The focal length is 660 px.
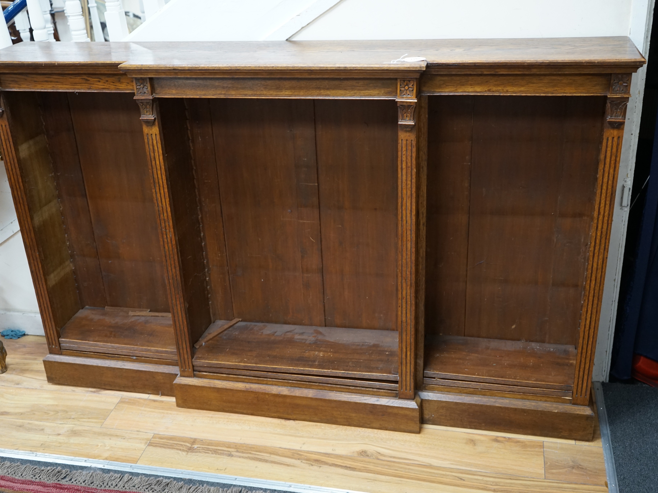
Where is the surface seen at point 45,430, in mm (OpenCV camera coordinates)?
(-1090, 706, 2513)

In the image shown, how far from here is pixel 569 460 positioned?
2258 millimetres

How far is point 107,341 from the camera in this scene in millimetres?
2698

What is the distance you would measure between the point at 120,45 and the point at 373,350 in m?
1.47

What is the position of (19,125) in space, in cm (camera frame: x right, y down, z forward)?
(-116, -46, 246)

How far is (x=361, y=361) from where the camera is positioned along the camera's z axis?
247 centimetres

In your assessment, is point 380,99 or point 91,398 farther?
point 91,398

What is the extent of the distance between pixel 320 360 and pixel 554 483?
0.91 metres

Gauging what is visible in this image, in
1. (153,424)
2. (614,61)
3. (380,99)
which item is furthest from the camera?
(153,424)

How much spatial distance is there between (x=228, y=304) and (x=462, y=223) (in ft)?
3.40

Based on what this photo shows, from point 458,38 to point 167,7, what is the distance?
1.04m

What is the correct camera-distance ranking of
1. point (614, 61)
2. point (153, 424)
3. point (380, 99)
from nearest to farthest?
point (614, 61), point (380, 99), point (153, 424)

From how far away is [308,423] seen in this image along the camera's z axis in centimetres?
250

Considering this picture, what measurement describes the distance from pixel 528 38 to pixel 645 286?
1.04 metres

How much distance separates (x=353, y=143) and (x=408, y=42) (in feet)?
1.30

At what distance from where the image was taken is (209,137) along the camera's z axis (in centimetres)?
247

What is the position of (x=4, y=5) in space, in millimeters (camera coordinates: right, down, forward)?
(-2096, -1558, 4225)

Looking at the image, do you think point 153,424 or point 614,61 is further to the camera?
point 153,424

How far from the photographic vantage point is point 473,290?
8.23 feet

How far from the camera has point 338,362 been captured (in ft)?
8.14

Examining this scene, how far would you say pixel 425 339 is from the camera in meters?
2.59

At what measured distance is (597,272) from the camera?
2.09 meters
